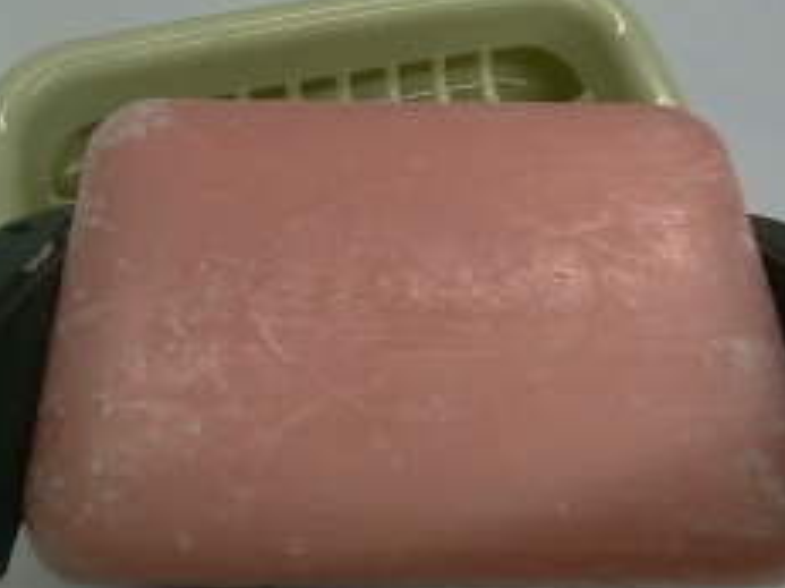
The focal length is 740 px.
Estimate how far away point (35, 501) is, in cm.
6.7
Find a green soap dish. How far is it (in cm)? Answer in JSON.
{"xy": [525, 35], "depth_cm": 14.6}
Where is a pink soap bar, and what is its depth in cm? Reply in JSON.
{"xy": [419, 372], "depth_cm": 6.9}
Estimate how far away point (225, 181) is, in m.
0.078
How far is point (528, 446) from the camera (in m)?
0.066
